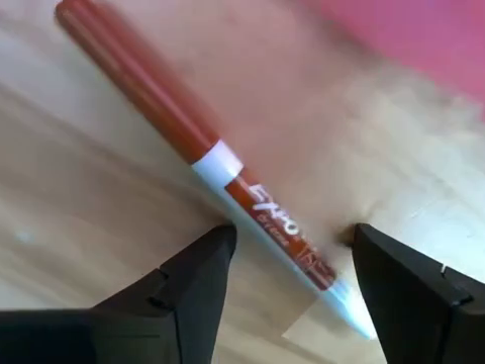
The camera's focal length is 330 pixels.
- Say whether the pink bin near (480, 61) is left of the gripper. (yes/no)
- No
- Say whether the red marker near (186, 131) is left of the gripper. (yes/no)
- Yes
